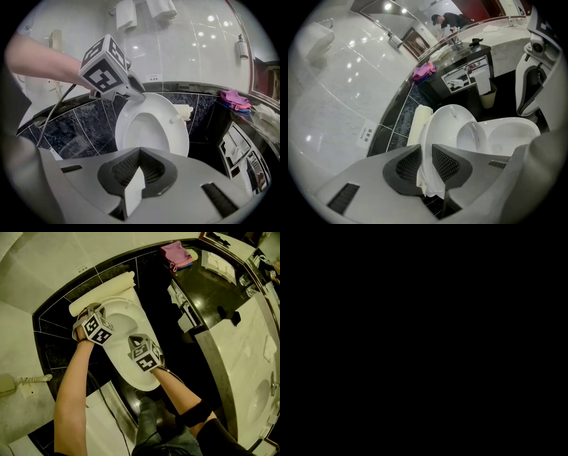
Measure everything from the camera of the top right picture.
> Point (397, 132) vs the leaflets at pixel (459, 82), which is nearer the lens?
Point (397, 132)
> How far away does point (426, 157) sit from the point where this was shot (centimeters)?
About 10.0 cm
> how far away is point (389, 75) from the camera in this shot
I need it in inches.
About 12.2 in
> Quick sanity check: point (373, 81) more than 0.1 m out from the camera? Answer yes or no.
Yes
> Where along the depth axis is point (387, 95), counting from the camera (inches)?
About 11.1 in
